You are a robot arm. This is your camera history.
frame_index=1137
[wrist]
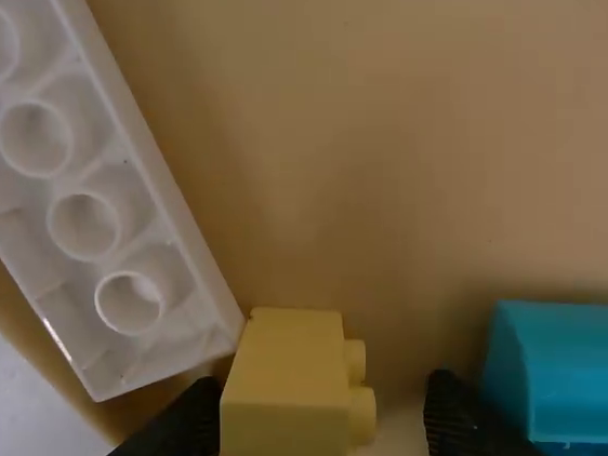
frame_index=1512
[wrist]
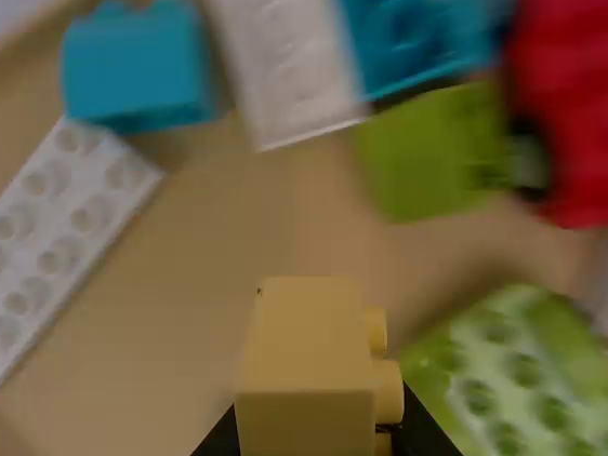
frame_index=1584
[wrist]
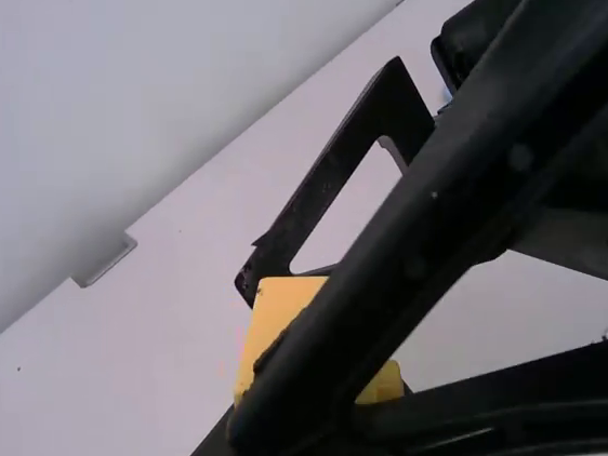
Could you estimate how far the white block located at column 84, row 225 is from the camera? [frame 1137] Around 7.8 centimeters.
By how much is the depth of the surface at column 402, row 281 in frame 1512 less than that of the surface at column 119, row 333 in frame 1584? 20.6 centimeters.
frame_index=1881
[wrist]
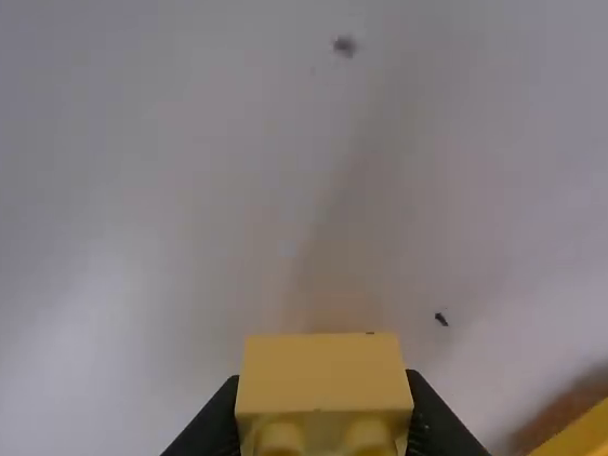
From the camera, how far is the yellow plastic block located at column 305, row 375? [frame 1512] Around 6.1 centimeters.
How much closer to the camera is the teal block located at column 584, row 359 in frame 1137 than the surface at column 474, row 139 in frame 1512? 5.1 centimeters.
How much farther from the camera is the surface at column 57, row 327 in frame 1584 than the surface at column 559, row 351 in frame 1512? 25.7 centimeters.
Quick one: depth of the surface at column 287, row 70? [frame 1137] Around 8.1 centimeters.
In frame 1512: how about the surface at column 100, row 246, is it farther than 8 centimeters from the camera Yes.
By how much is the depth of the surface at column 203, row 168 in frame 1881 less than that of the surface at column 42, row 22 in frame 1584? 25.5 centimeters.
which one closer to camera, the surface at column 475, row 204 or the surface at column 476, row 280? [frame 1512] The surface at column 475, row 204.
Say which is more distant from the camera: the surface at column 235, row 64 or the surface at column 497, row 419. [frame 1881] The surface at column 497, row 419.
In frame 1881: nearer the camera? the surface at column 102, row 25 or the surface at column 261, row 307 The surface at column 102, row 25.
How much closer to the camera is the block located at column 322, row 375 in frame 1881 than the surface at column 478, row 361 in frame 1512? 4.6 centimeters.
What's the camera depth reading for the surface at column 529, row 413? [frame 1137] Around 7.1 centimeters.
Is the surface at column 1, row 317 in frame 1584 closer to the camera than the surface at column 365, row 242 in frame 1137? No.
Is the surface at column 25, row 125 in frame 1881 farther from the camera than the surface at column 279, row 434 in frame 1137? Yes.
